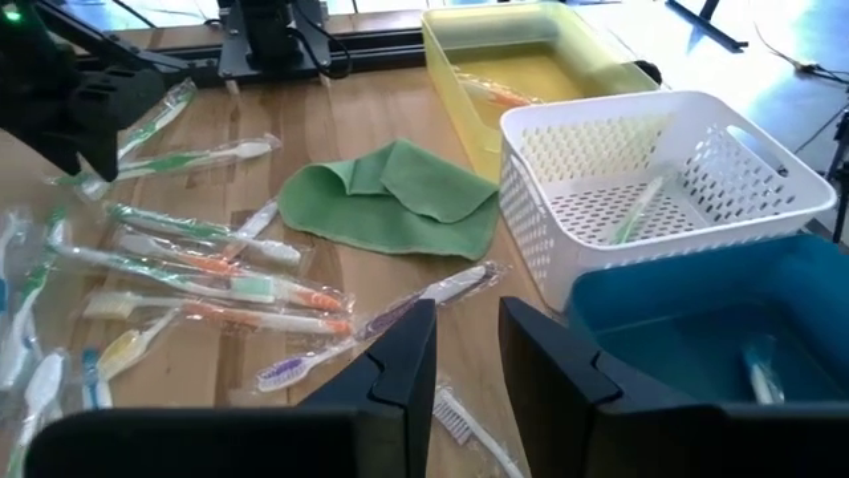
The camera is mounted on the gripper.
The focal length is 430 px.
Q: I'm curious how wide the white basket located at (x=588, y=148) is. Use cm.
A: roughly 20 cm
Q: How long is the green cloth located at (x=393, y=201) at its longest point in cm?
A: roughly 17 cm
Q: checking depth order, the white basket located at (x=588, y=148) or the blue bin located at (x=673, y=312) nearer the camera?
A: the blue bin
